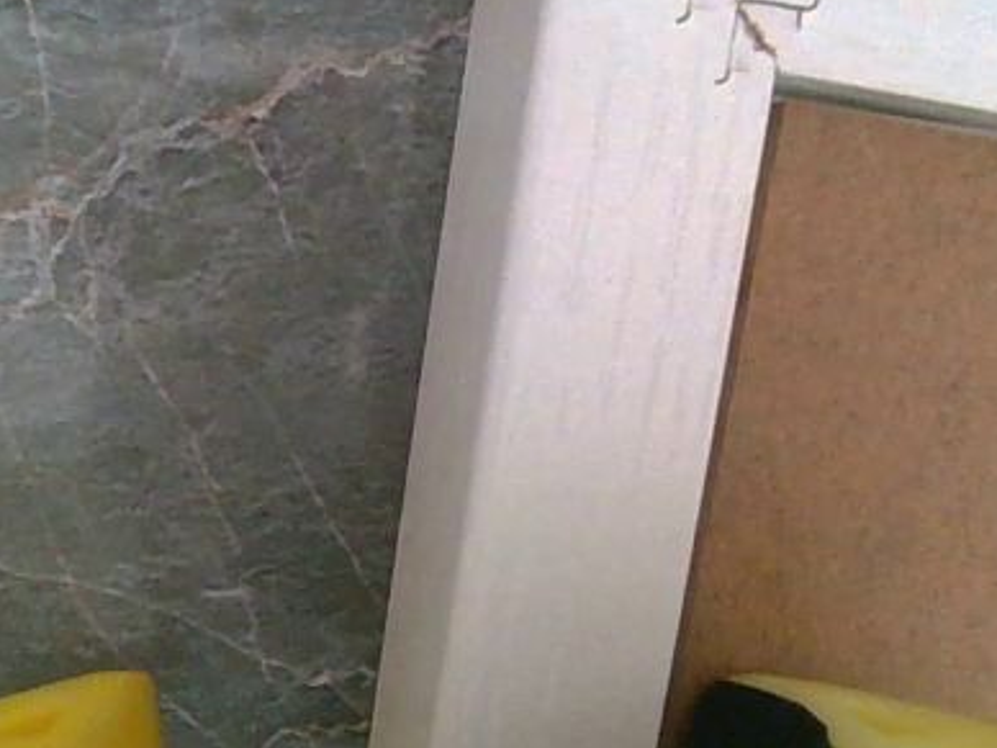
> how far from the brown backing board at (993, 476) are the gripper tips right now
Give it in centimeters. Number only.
5.7
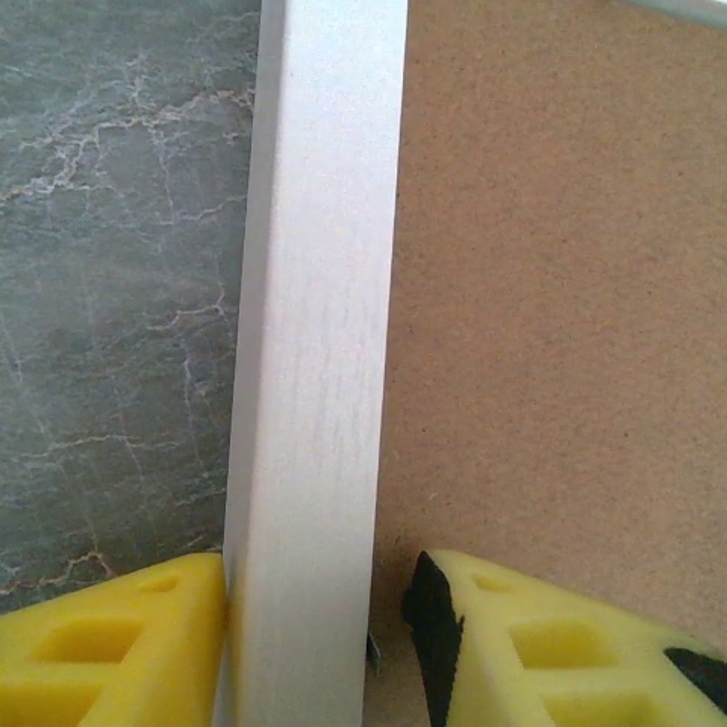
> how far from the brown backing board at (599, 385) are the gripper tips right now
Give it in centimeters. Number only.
6.5
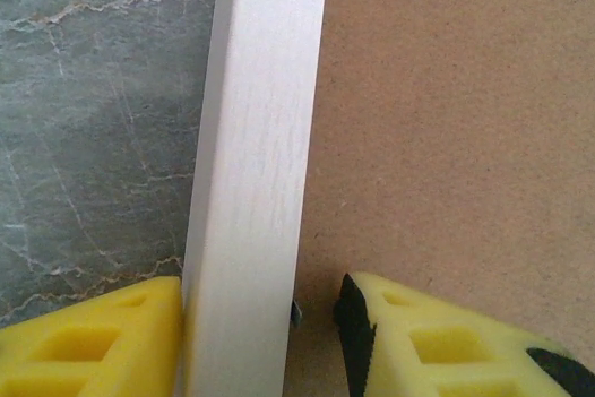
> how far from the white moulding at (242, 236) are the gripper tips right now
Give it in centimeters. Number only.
2.0
